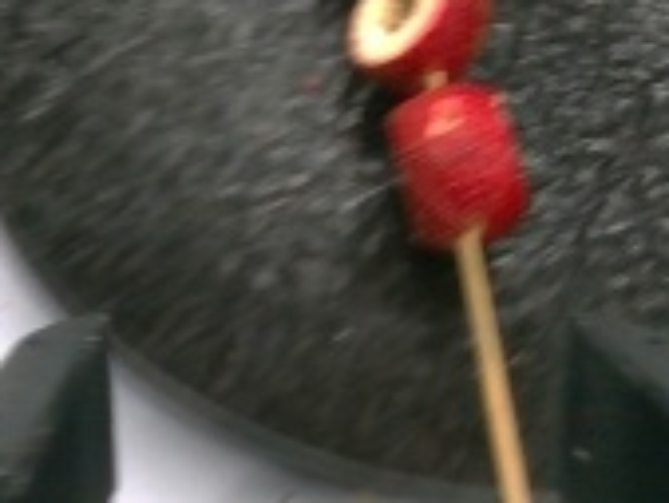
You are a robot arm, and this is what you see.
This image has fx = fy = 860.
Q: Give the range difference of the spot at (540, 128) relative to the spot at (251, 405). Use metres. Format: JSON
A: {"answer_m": 0.060}
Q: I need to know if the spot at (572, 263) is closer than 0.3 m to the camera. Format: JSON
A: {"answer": true}
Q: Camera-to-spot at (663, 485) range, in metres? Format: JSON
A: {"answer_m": 0.083}
